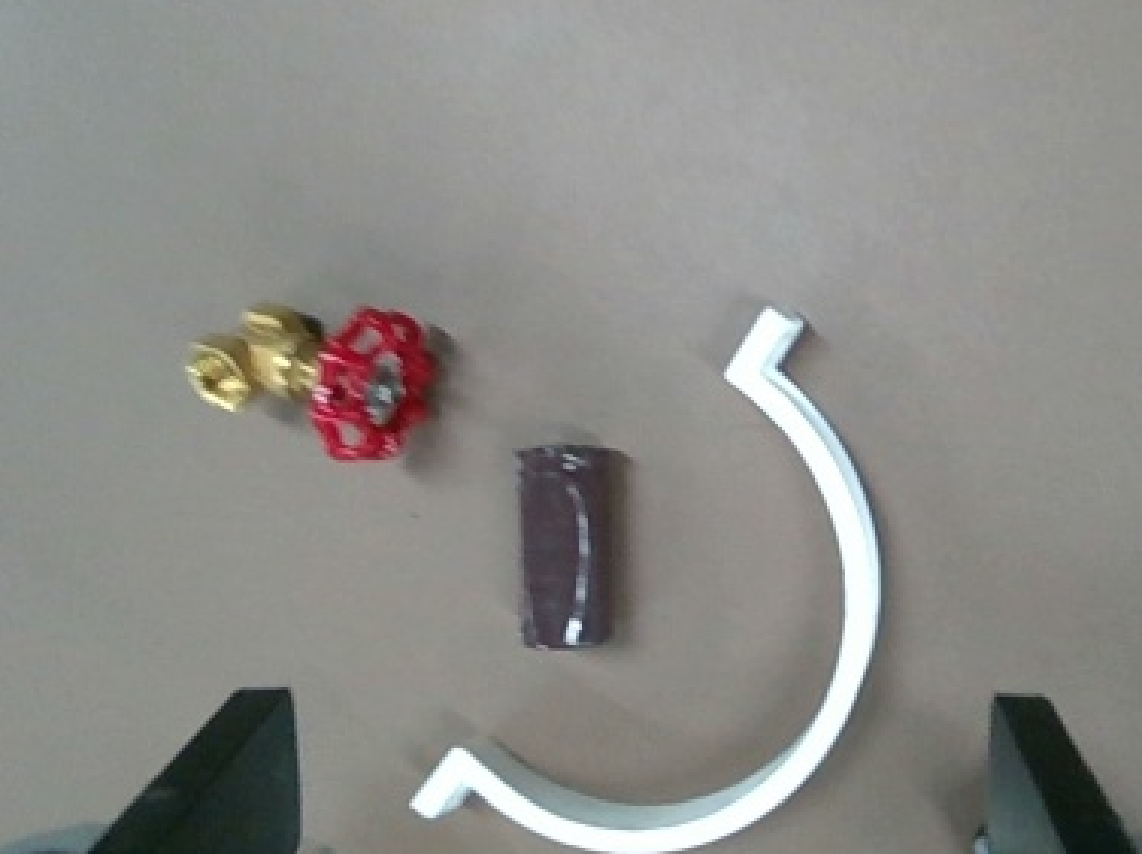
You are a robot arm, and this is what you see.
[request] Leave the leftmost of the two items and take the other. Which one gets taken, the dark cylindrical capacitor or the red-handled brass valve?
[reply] The dark cylindrical capacitor
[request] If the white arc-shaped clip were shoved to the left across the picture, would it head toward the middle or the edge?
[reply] The middle
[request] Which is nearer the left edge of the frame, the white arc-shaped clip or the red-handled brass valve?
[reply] The red-handled brass valve
